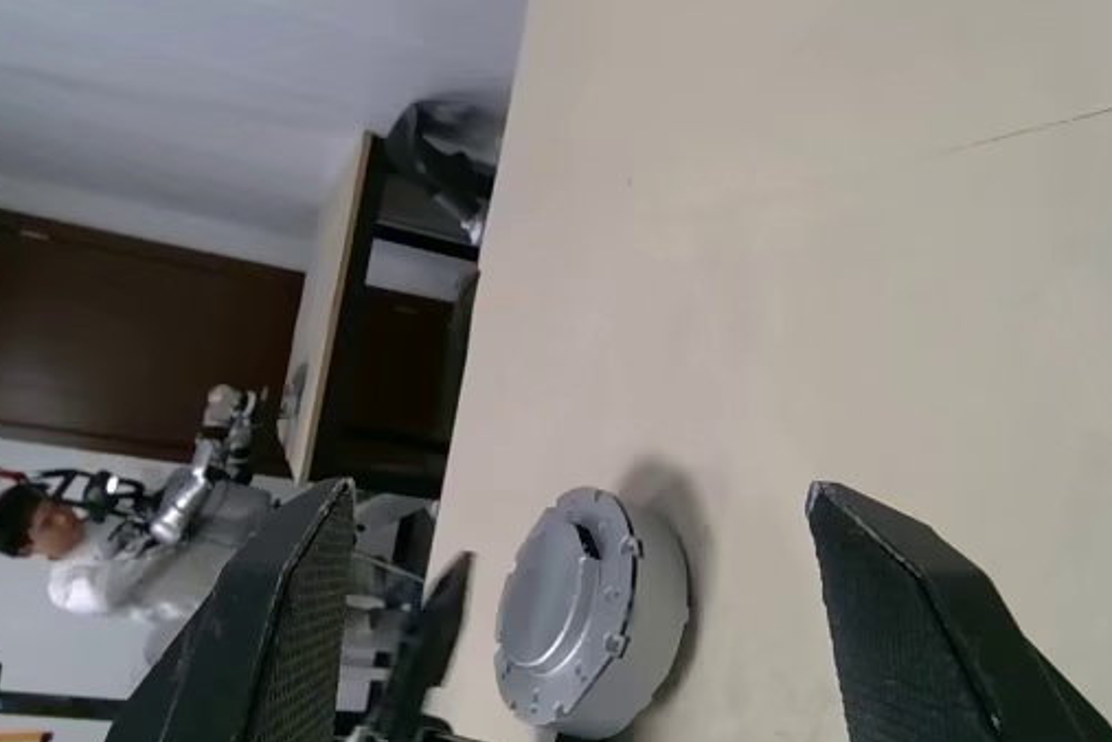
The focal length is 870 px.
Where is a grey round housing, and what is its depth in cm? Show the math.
Position in the image: (593, 609)
Edge pixels: (555, 727), (627, 508)
Size in pixels = sqrt((627 - 555)^2 + (727 - 508)^2) = 231 px
True size: about 8.3 cm
Distance = focal length * true size / size in pixels = 870 * 8.3 / 231 = 31.3 cm
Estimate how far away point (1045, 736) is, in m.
0.065
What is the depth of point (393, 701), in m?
0.298
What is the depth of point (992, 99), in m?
0.232
